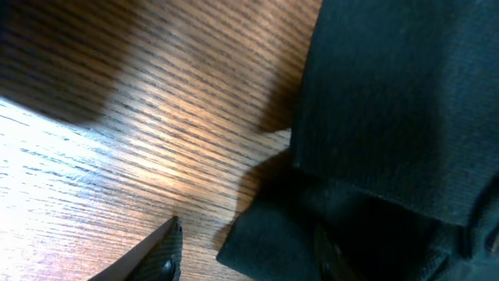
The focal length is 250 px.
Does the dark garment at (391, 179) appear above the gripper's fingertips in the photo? Yes.
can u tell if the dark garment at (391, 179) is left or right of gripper It's right for the dark garment at (391, 179).
